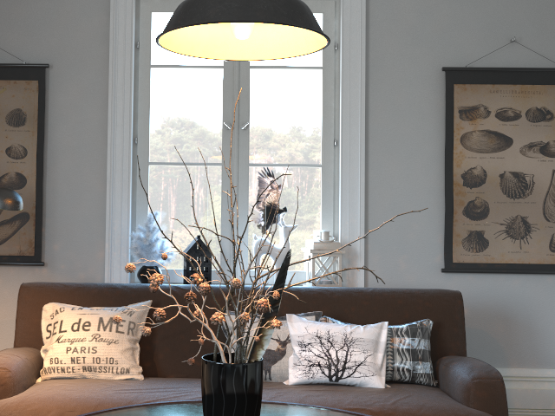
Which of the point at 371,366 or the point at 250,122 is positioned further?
the point at 250,122

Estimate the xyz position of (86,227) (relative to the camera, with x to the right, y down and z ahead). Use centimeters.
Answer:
(-107, 11, 426)

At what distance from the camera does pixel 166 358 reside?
11.8ft

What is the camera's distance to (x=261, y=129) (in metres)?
4.36

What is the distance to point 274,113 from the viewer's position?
14.3 ft

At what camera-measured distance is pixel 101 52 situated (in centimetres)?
427

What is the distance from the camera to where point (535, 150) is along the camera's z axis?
14.3ft

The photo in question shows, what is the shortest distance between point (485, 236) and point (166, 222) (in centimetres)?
176

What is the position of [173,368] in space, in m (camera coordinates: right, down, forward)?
(-0.49, 0.75, 3.61)

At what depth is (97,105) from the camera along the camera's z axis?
4.27 meters

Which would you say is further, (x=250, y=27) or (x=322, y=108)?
(x=322, y=108)

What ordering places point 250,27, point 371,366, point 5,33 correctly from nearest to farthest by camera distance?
1. point 250,27
2. point 371,366
3. point 5,33

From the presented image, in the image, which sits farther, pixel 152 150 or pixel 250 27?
pixel 152 150

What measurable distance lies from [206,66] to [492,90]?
1589 mm

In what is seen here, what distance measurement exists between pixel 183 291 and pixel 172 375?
1.30ft

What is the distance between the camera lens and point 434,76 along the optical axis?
437 centimetres

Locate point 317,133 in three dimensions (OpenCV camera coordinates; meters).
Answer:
(0.23, -0.43, 4.38)

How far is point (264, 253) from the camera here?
4133 millimetres

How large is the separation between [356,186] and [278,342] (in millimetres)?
1215

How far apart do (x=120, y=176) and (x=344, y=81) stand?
1.36 m

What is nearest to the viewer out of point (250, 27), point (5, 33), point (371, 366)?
point (250, 27)

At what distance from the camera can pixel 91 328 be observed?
3.44m

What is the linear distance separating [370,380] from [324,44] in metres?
1.66
